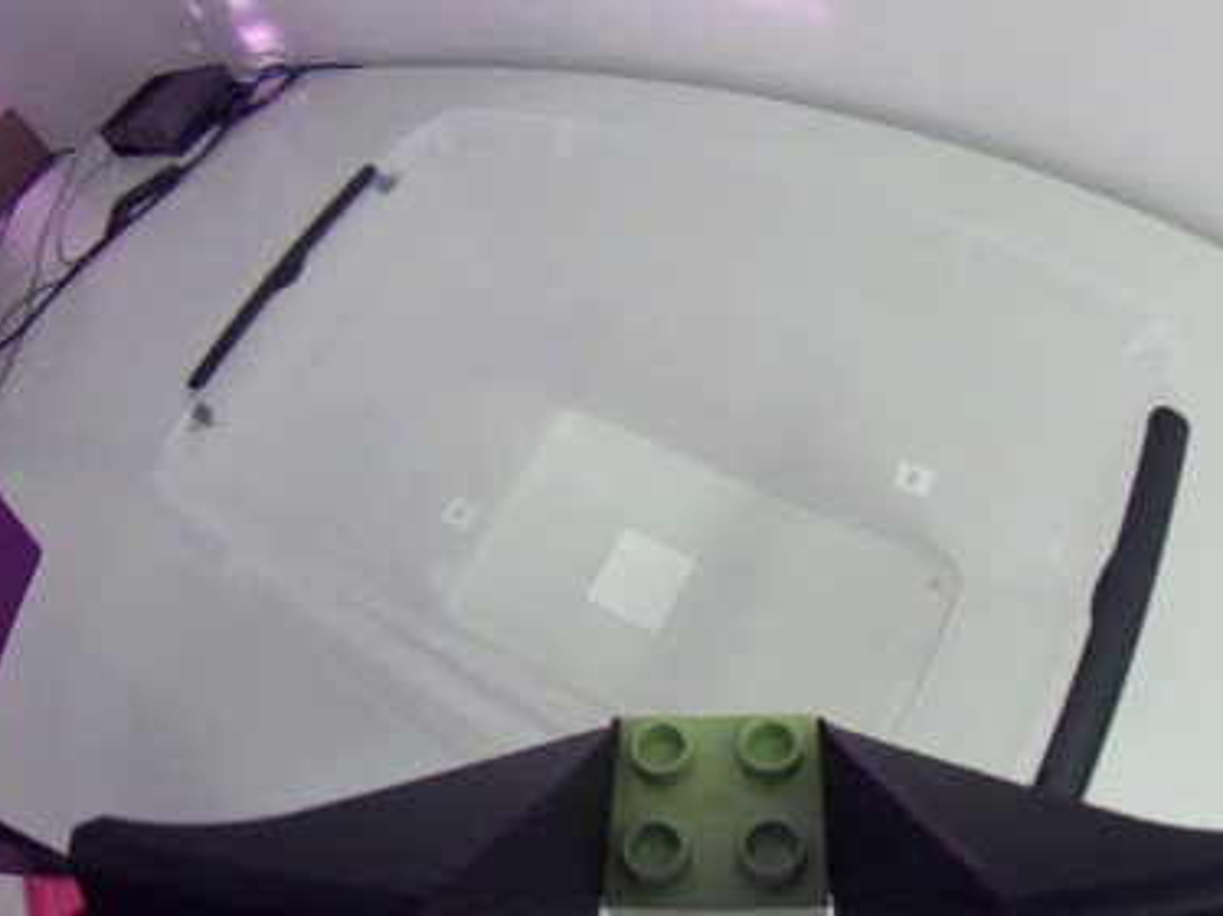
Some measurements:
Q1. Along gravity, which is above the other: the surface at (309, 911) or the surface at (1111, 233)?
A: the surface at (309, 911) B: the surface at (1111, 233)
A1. A: the surface at (309, 911)

